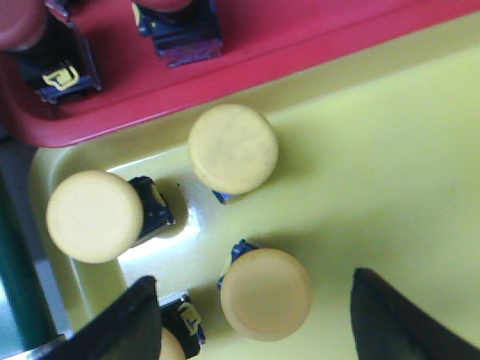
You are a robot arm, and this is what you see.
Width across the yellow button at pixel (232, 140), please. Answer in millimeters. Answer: Looks like 37 mm.
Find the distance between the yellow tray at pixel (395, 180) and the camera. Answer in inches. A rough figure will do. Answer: Its depth is about 10 in.
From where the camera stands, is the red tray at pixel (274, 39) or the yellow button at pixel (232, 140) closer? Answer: The yellow button is in front.
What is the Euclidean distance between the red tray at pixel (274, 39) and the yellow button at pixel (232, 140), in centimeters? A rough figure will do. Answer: roughly 11 cm
